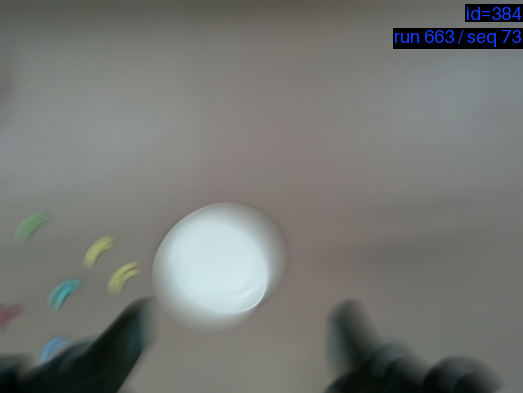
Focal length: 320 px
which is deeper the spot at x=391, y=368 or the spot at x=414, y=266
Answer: spot at x=414, y=266
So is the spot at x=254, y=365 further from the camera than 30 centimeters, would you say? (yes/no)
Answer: Yes.
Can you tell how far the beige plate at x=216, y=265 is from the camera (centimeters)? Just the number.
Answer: 56.2
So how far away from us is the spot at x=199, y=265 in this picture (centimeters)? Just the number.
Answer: 56.3
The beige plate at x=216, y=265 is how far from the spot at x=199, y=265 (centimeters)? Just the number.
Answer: 3.2
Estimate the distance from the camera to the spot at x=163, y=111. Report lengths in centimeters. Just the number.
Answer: 53.0
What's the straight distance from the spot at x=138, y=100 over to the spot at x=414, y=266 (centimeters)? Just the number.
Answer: 55.8
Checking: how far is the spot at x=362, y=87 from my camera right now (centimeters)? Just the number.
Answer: 51.8
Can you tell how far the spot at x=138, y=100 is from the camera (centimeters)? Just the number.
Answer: 52.8
